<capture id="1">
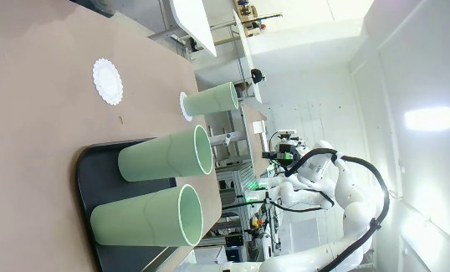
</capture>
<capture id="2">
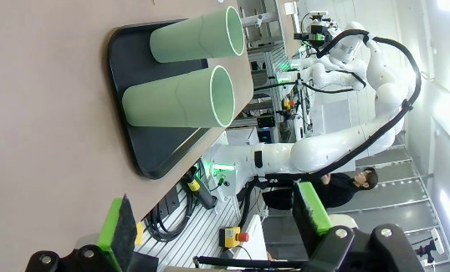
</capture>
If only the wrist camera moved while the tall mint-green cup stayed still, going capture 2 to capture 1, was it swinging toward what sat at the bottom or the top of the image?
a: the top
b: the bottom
a
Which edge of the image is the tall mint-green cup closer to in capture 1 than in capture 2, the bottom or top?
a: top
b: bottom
b
